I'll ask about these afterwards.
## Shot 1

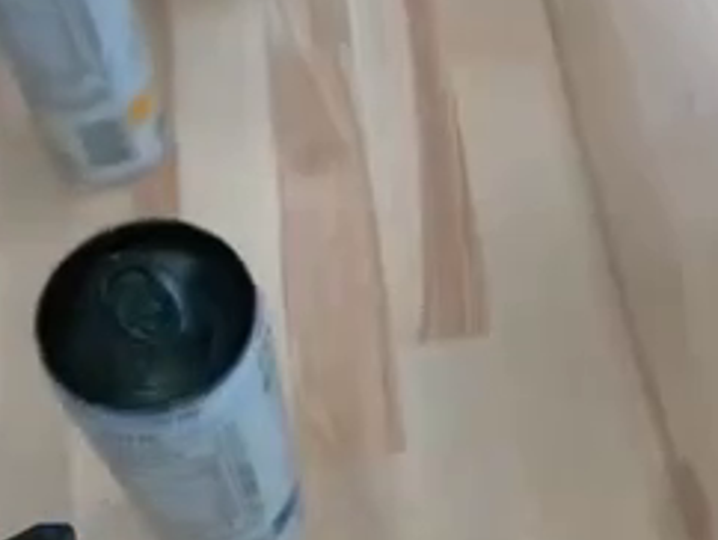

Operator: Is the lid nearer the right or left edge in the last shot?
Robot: Left
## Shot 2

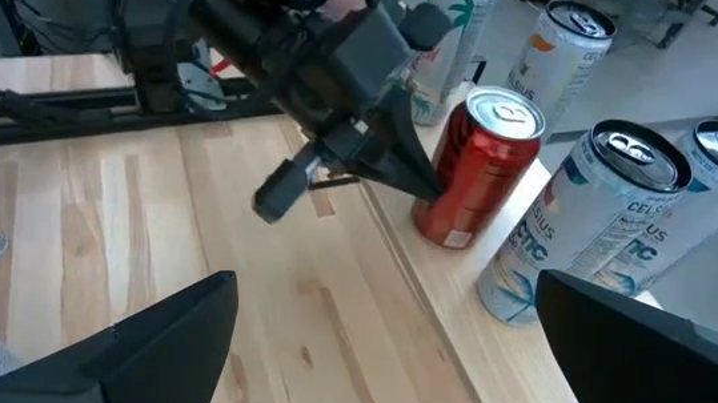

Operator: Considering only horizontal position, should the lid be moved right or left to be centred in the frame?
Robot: Left
